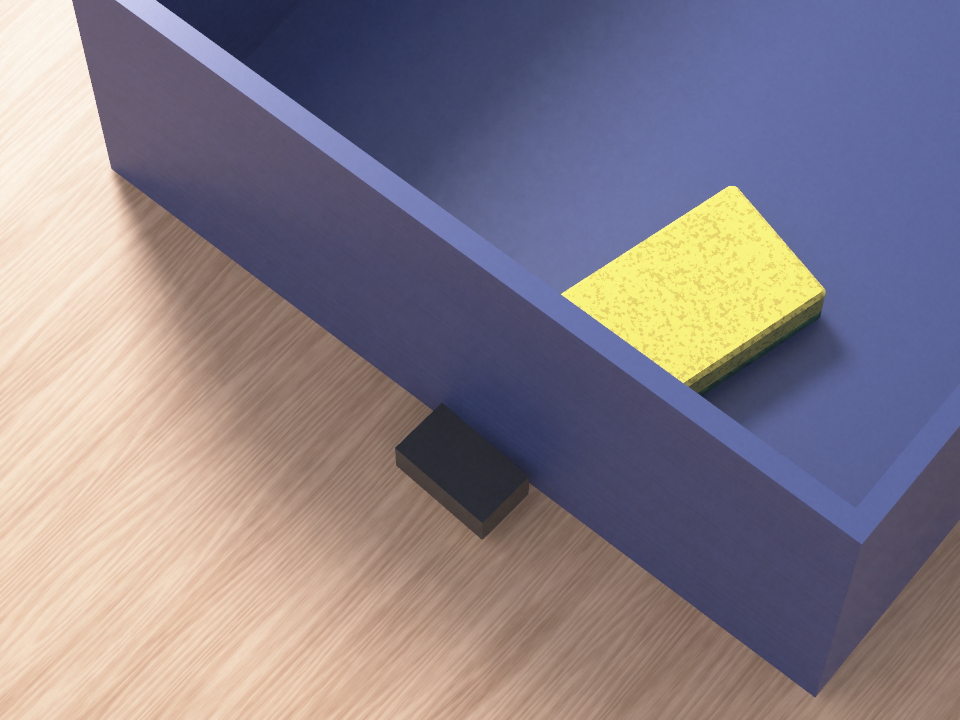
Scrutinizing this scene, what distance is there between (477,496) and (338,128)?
20.1 centimetres

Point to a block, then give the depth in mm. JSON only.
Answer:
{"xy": [462, 471], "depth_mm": 1255}

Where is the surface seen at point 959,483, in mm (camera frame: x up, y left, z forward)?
(-50, -195, 1194)

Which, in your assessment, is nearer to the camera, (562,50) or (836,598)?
(836,598)

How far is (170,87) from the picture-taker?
3.976 ft

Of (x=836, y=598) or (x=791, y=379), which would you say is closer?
(x=836, y=598)

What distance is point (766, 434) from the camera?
128.0cm

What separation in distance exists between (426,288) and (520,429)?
8.4 cm

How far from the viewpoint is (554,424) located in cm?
120.0

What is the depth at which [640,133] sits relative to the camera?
1.346 m

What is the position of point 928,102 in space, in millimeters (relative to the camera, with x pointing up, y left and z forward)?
(119, -207, 1353)

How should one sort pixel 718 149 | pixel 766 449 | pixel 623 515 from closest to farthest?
pixel 766 449, pixel 623 515, pixel 718 149

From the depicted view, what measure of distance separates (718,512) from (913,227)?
0.235 meters

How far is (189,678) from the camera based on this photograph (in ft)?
4.052

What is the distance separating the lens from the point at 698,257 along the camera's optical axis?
1.290 metres

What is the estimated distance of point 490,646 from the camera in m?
1.241

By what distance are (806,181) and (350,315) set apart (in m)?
0.223

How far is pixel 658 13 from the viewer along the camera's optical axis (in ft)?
4.507
